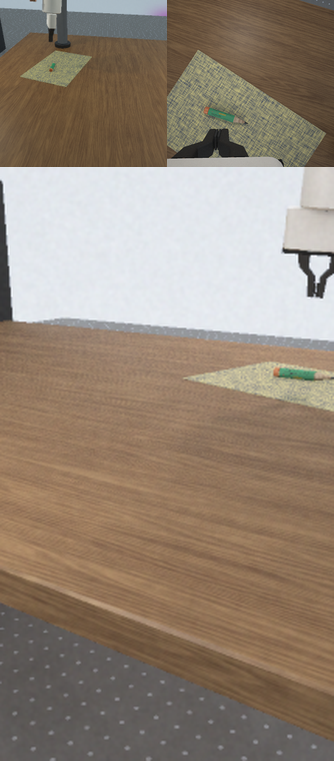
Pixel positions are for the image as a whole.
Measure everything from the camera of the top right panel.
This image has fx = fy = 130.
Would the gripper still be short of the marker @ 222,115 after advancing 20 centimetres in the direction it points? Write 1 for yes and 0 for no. 0
